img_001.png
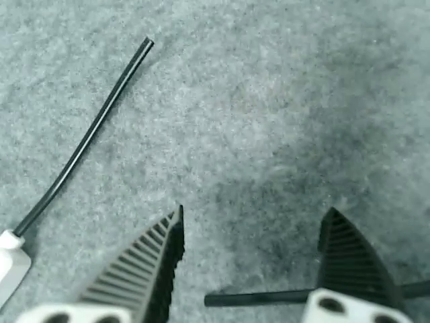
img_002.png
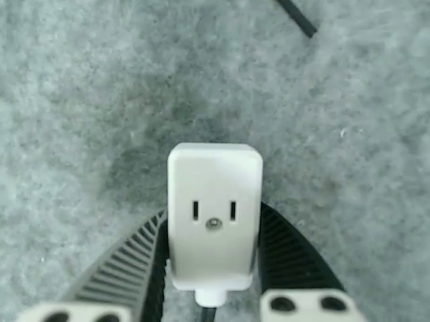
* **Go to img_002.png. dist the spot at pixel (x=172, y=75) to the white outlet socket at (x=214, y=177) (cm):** 4.6
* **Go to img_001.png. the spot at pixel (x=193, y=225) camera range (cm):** 14.9
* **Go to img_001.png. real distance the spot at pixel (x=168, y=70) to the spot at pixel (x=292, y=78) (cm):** 6.5
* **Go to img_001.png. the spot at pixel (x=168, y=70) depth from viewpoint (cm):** 16.1
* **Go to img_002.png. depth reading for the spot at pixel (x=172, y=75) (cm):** 11.9
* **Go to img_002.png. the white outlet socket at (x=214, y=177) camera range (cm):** 10.1
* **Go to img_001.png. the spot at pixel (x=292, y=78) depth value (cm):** 14.7
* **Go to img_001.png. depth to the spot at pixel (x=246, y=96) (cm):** 15.1
